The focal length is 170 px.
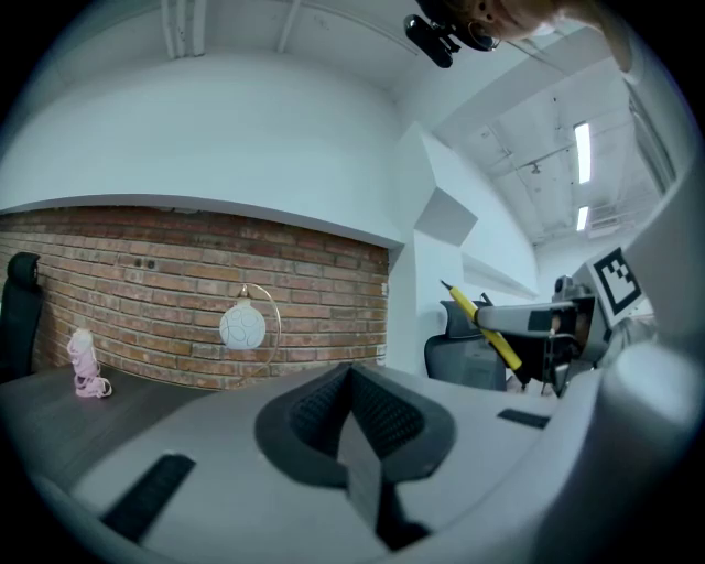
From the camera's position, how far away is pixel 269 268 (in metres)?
0.609

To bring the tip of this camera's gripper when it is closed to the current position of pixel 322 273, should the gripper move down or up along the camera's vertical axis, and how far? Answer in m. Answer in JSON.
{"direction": "up", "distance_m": 0.088}

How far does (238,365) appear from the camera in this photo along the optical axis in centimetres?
50.5

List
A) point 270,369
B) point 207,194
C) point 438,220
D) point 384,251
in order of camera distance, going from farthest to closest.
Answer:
1. point 384,251
2. point 438,220
3. point 270,369
4. point 207,194

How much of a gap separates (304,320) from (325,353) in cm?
16.6

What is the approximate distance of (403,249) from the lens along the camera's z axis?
77.4cm

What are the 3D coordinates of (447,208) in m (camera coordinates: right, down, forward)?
(0.453, -0.348, 0.692)

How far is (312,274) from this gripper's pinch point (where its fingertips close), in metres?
0.607

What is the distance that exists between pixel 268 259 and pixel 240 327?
316mm

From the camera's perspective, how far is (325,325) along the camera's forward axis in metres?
0.680

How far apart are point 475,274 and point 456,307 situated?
105.3 cm

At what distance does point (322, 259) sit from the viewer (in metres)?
0.713

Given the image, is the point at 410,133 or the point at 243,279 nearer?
the point at 243,279

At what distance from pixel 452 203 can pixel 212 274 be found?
105.9 cm

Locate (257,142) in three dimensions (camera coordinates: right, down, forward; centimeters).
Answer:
(-38.4, -56.3, 50.0)

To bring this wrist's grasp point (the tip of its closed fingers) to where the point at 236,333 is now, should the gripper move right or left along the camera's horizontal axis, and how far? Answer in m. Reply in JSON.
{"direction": "left", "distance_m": 0.307}

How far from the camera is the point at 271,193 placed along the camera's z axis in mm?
510

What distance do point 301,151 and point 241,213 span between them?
36.1 centimetres

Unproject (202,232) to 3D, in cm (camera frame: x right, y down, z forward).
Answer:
(-58.1, -18.9, 50.0)

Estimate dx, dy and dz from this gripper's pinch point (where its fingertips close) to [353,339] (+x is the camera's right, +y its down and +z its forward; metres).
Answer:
(-0.005, 0.209, 0.615)

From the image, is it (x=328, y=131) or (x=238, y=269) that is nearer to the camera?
(x=238, y=269)

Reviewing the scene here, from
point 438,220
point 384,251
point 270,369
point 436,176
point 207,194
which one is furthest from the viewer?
point 384,251

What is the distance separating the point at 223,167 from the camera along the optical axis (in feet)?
1.431

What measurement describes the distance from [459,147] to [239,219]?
2.579 metres

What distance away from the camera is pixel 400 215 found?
0.780 m

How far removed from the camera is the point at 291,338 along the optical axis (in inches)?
24.00

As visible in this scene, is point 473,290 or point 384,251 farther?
point 473,290
